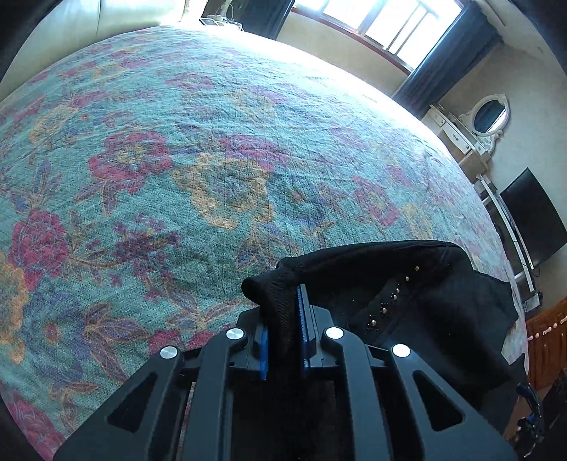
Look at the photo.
Query: Please tell me the depth of the point at <207, 154> as seen from the camera. Round it. Write numbers in words.
Result: Seventeen centimetres
Query: Please tell me the depth of the point at <324, 147> as seen from the camera. Round it. Write numbers in words.
Result: Twenty-six centimetres
Query: Please tell me the depth of the point at <357, 214> as seen from the camera. Round it. Write numbers in words.
Result: Twenty-one centimetres
Query: Please tell me the depth of the point at <437, 256> as seen from the camera. Round it. Write numbers in words.
Result: Seventeen centimetres
Query: Please tell me the depth of the point at <250, 398> as seen from the camera. Round it. Write numbers in words.
Result: Nine centimetres
Query: Please tell me the depth of the point at <441, 204> as seen from the camera. Round it. Write numbers in words.
Result: Thirty-seven centimetres
Query: Please tell me the depth of the point at <151, 262> as seen from the camera. Round it. Write numbers in words.
Result: Eleven centimetres
Query: So how far is the point at <441, 204> from the point at <151, 262>? Round it. Write numbers in words.
Result: Fifty centimetres
